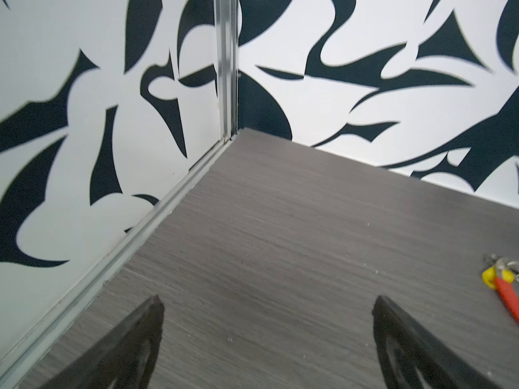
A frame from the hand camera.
Query: How long is a straight line from the fingertips to the yellow tag located at <489, 277>, in m?
Result: around 0.356 meters
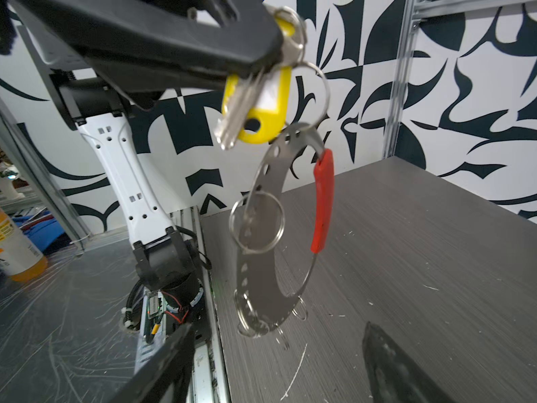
Query: How long is a straight line from the fingertips to the yellow-tagged key located at <239, 102>, in m?
Result: around 0.086 meters
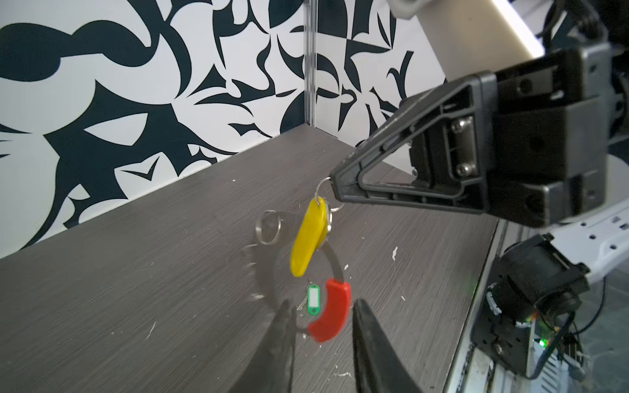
Query: How long is a straight line from the fingertips to the yellow-tagged key located at <308, 237>, in m?
Result: around 0.037 meters
